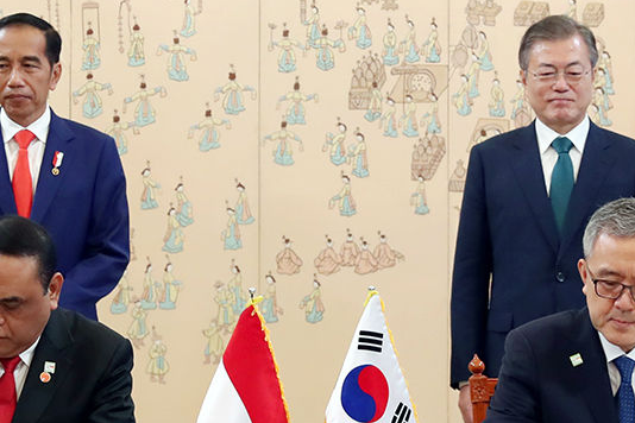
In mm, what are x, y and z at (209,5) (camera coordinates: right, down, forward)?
(-382, -731, 5363)

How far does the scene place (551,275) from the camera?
396 centimetres

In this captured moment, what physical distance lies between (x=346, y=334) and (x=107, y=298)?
33.8 inches

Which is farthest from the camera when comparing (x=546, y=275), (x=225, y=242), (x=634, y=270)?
(x=225, y=242)

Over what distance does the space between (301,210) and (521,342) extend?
234 centimetres

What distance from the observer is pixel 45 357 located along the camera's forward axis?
3069 mm

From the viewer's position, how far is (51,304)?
3.10m

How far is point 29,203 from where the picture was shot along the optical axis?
412cm

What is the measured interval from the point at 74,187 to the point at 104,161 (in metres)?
0.11

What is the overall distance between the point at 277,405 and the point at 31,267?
0.61m

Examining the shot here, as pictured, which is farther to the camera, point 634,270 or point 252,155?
point 252,155

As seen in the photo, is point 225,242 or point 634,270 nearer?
point 634,270

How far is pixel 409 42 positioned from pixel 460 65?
20 cm

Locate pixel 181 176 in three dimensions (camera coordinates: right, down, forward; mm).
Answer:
(-484, -125, 5362)

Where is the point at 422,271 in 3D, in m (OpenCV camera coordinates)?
(0.37, 0.21, 5.40)

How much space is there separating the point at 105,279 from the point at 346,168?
154cm

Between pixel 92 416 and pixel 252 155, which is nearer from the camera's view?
pixel 92 416

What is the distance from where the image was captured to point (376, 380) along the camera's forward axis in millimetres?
2739

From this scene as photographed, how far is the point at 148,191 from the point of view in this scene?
17.6 feet

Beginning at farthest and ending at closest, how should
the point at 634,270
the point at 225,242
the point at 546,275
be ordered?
1. the point at 225,242
2. the point at 546,275
3. the point at 634,270

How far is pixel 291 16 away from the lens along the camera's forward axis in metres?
5.37

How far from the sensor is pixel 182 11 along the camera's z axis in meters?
5.36

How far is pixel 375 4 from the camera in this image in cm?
538
